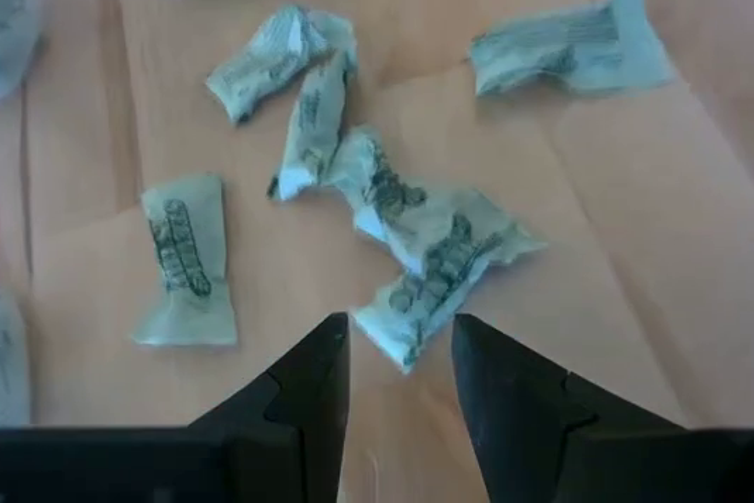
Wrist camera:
The gripper's remaining advance to be level with the pale paper sachet located at (192, 314) is 0.02 meters.
For alignment with the pale paper sachet located at (192, 314), the direction of travel is left.
